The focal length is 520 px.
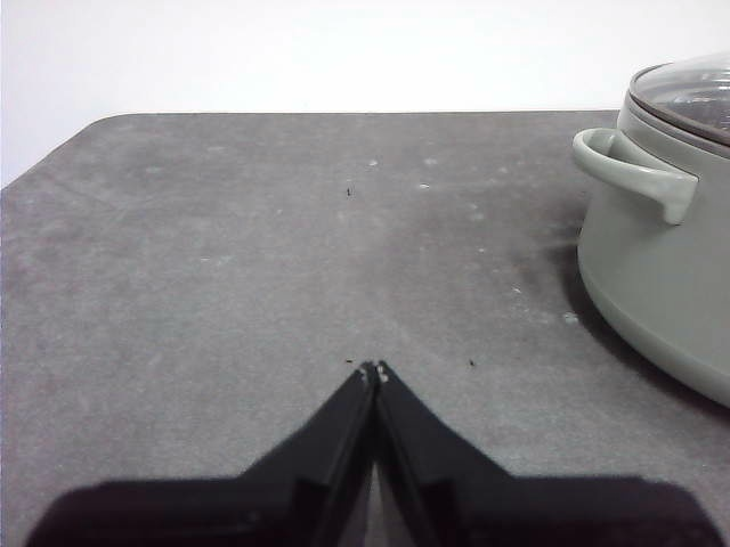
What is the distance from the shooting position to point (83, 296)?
0.370 metres

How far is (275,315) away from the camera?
354 mm

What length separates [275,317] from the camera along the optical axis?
352 mm

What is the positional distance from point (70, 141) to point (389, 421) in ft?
2.307

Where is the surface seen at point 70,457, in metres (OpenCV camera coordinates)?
(-0.151, 0.091, 0.259)

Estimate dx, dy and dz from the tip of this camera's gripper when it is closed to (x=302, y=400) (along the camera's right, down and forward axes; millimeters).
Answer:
(-39, 44, 157)

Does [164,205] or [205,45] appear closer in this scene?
[164,205]

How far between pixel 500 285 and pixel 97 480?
0.280 m

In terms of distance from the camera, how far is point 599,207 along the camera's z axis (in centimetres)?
32.0

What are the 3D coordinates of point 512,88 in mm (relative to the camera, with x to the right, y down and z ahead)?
(206, -276, 770)

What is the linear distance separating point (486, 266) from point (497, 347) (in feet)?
0.318

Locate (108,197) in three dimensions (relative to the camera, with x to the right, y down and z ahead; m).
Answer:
(-0.258, -0.075, 0.509)

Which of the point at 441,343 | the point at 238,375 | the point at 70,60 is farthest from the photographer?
the point at 70,60

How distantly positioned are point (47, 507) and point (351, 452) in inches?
8.56

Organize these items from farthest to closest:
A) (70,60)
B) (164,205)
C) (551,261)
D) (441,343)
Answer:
1. (70,60)
2. (164,205)
3. (551,261)
4. (441,343)

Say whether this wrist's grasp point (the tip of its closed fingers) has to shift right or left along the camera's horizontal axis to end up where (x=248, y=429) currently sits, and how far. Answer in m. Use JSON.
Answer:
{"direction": "left", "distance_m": 0.066}

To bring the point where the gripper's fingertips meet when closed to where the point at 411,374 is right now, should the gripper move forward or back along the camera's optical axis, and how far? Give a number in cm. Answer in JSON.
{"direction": "forward", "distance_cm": 17.6}

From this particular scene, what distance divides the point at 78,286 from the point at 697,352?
0.397 metres

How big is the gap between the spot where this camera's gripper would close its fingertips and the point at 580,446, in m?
0.181

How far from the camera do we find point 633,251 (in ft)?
0.930

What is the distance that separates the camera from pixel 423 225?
46.5 cm

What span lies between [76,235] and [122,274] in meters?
0.087

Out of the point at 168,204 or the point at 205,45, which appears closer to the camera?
the point at 168,204

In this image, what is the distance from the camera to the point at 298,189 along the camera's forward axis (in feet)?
1.725

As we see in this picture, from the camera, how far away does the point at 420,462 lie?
83 millimetres

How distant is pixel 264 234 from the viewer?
449 millimetres
